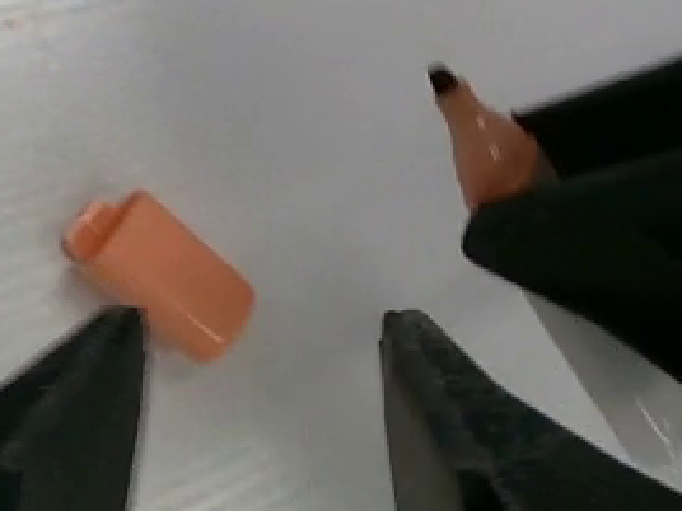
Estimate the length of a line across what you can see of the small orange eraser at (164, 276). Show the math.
Real size ≈ 4.6 cm
Edge pixels: (86, 206), (234, 338)
Apparent size = √((234 − 86)² + (338 − 206)²) = 198 px
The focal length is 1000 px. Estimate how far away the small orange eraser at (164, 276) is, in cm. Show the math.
Depth = focal length × real size ÷ apparent size = 1000 × 4.6 ÷ 198 = 23.2 cm
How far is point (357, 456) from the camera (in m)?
0.267
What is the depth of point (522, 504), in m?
0.075
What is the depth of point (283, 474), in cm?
25.3
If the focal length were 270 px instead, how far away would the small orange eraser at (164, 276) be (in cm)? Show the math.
Depth = focal length × real size ÷ apparent size = 270 × 4.6 ÷ 198 = 6.3 cm
